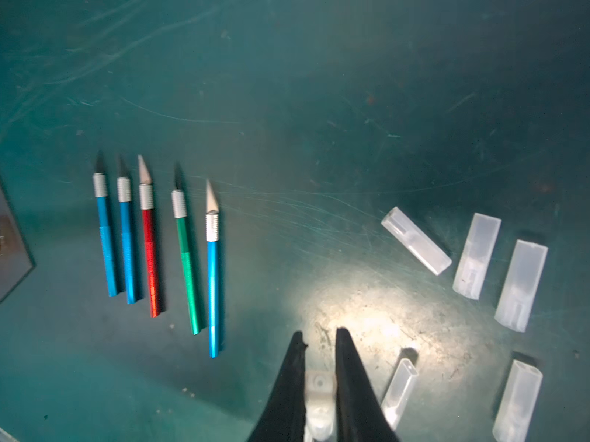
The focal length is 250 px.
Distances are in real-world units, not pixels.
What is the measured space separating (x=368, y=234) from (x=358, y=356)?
0.265ft

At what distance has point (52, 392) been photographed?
0.370 metres

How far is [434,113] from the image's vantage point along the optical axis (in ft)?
0.406

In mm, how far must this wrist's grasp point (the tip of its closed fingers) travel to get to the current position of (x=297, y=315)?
86

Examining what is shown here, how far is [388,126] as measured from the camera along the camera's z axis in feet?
0.442

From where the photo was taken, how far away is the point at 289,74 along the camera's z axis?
0.513 feet

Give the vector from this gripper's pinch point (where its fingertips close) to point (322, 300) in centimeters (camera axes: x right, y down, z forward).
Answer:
(1.1, 0.4, 7.3)

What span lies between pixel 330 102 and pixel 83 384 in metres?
0.412

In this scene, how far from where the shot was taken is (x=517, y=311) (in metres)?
0.113

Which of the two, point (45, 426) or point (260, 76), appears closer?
point (260, 76)

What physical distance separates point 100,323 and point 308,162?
0.293m

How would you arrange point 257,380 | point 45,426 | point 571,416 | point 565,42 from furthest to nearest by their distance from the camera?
point 45,426 > point 257,380 > point 571,416 > point 565,42

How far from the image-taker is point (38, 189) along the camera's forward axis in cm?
31.4

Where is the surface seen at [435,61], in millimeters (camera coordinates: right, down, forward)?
(74, -78, 120)

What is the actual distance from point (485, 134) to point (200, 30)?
0.654 feet

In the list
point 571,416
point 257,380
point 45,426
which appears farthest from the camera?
point 45,426

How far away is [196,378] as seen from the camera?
239 mm

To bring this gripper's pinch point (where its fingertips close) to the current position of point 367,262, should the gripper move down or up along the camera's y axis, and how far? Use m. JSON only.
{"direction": "up", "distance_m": 0.022}

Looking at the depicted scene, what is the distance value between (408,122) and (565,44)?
0.232 ft

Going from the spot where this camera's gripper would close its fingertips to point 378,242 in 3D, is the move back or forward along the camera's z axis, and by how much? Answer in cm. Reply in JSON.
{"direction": "forward", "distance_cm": 5.0}

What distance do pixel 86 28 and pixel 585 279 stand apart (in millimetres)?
402

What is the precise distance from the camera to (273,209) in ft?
0.580

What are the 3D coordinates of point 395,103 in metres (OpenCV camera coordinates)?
(0.056, -0.061, 0.131)

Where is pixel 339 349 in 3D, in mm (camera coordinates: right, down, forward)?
(15, 39, 83)

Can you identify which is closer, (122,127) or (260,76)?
(260,76)

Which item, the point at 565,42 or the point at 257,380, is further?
the point at 257,380

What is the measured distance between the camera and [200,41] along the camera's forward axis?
18.3cm
